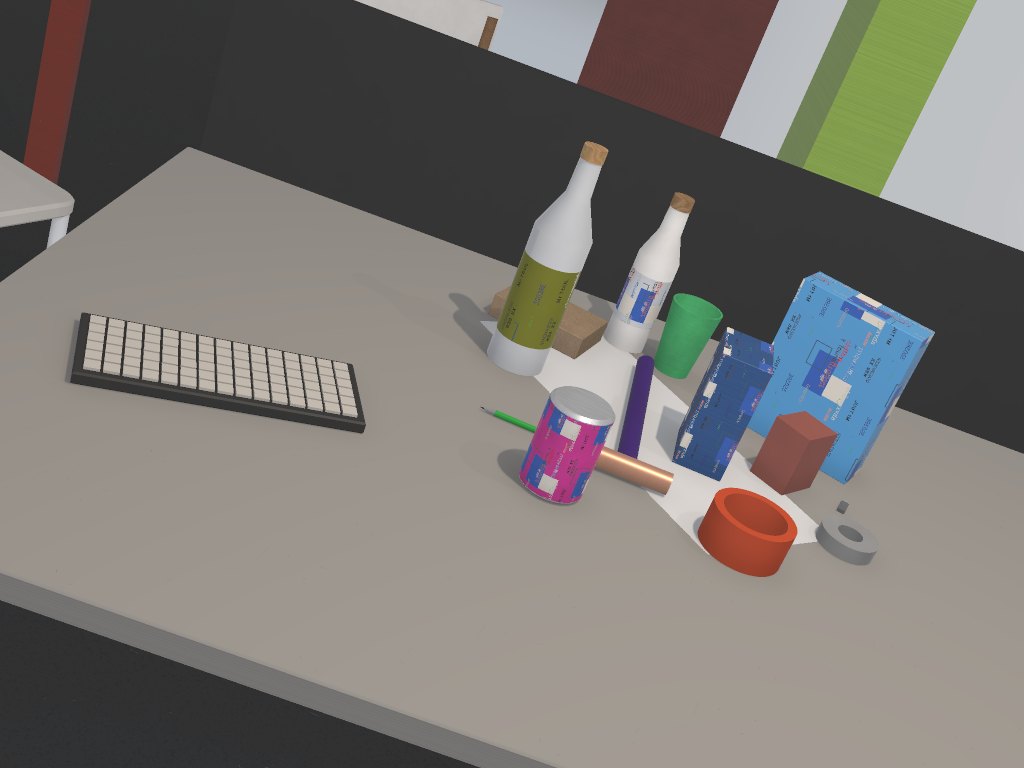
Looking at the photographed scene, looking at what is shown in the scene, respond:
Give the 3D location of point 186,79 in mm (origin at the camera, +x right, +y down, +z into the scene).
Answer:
(-1176, -1100, 4534)

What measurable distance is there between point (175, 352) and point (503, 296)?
20.87 inches

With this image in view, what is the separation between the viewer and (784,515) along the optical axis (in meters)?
1.40

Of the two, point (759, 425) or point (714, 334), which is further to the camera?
point (714, 334)

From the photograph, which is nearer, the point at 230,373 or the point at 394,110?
the point at 230,373

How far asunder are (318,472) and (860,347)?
28.81 inches

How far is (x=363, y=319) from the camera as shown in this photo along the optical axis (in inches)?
62.50

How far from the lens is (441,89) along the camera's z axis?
193.7 centimetres

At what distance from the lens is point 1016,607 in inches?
59.21

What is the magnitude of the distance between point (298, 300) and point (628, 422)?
1.440ft

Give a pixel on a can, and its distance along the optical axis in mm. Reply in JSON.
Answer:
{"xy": [566, 444], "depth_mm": 1315}

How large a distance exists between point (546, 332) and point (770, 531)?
1.236 feet

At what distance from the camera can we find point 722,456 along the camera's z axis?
1514mm

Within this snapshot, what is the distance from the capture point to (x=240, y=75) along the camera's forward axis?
1.96m

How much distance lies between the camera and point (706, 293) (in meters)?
2.03

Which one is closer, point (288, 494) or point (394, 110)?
point (288, 494)

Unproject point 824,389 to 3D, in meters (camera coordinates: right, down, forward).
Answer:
(0.405, 0.007, 1.627)

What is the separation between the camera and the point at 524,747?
100.7cm

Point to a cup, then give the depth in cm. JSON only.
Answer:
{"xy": [685, 334], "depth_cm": 172.1}
